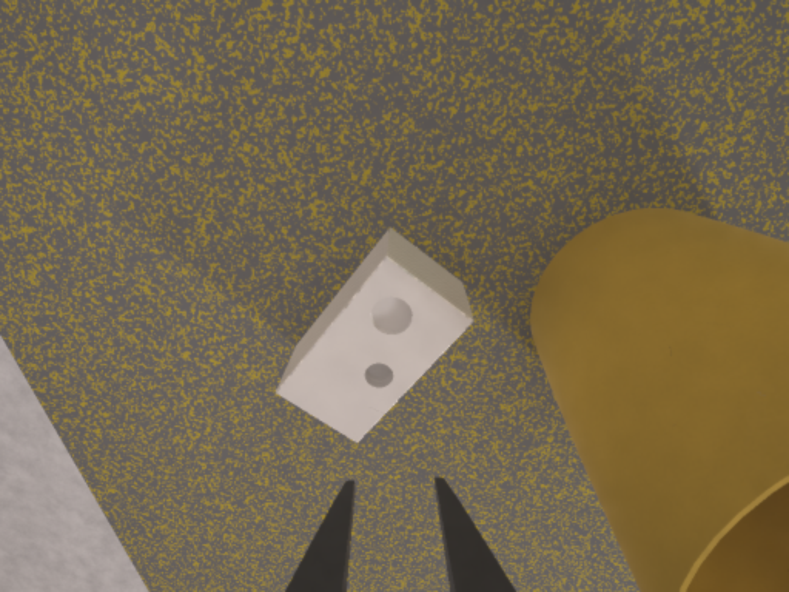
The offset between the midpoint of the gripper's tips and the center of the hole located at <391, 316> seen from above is 4.2 centimetres.
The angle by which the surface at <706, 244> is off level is 88 degrees.
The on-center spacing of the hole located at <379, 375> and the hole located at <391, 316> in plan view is 2.2 centimetres.
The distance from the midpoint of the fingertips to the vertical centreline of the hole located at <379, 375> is 2.1 centimetres.
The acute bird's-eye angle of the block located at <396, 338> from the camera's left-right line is 52 degrees.
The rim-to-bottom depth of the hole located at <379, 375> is 0.6 centimetres.
